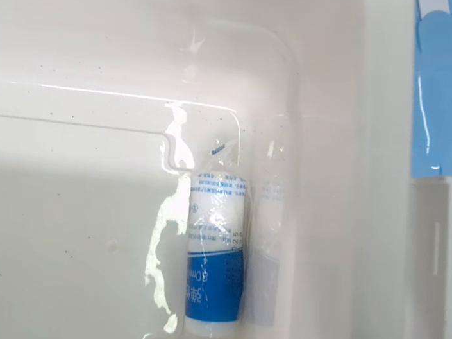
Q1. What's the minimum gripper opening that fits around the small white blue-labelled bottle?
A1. My estimate is 1.2 inches.

